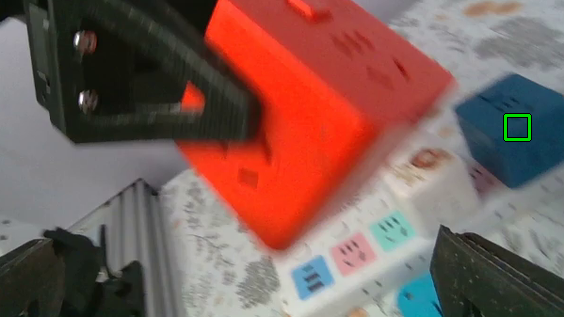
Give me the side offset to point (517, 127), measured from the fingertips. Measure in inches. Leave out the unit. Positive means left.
-7.5
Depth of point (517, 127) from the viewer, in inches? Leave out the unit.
11.6
